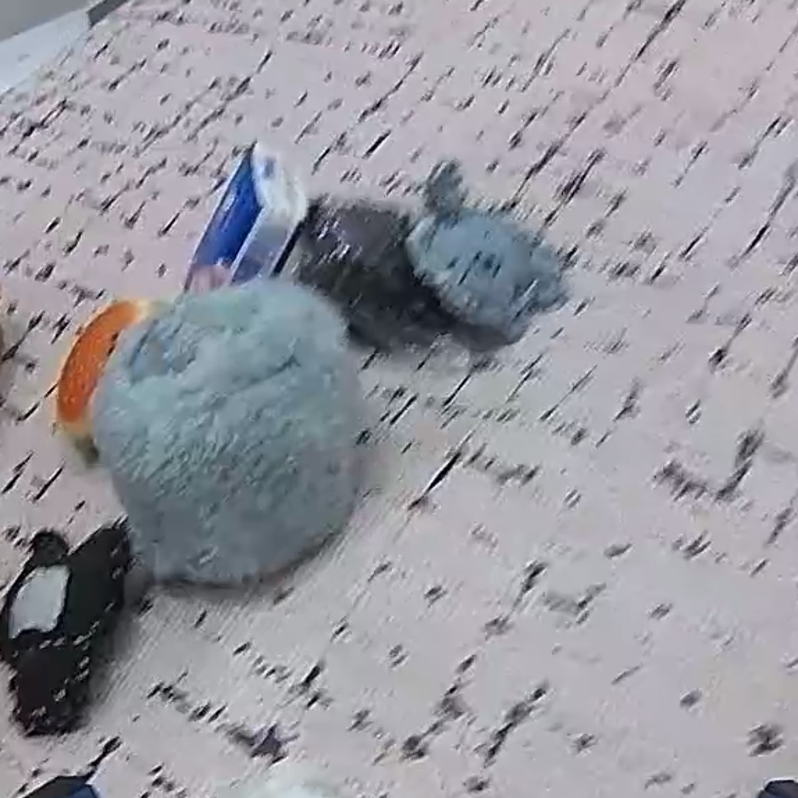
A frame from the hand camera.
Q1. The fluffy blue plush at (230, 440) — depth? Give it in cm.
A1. Looks like 27.1 centimeters.

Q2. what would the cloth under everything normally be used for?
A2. covering a surface

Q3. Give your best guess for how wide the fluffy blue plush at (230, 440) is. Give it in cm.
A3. Approximately 7.9 centimeters.

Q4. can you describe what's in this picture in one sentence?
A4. a few soft, plush-looking things, a blue and white packet and a round orange item are lying on a pale pink cloth with dark dash marks.

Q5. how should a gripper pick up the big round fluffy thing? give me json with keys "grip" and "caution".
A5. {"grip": "open wide and squeeze gently from the sides", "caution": "avoid knocking the items right next to it"}

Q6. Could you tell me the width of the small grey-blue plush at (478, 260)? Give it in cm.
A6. It's about 5.3 centimeters across.

